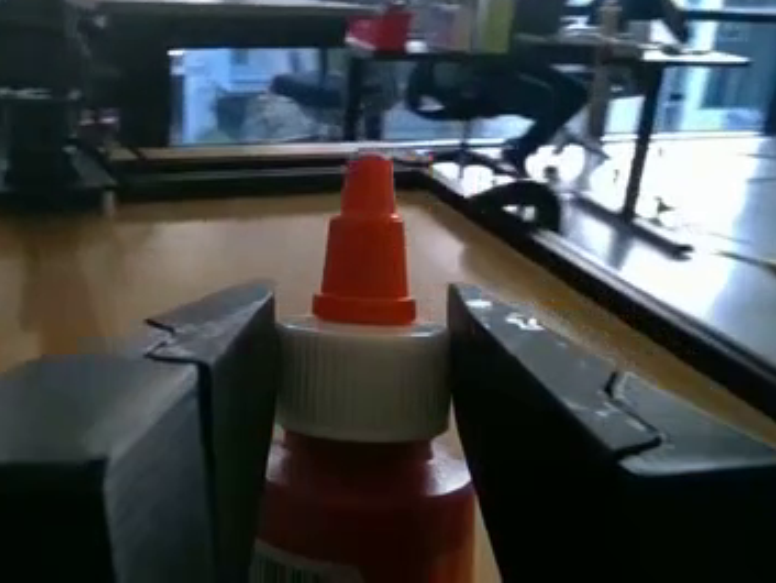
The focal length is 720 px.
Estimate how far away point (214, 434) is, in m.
0.07
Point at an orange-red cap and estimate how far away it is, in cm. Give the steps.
Position in the image: (363, 295)
Edges: (363, 157), (363, 324)
Span in pixels = 324 - 157 = 167 px
Actual span ≈ 2.5 cm
Distance = focal length × actual span / span in pixels = 720 × 2.5 / 167 = 10.8 cm
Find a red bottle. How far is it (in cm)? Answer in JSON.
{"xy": [368, 487], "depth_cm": 9.3}
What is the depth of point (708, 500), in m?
0.05
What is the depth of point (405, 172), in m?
0.74
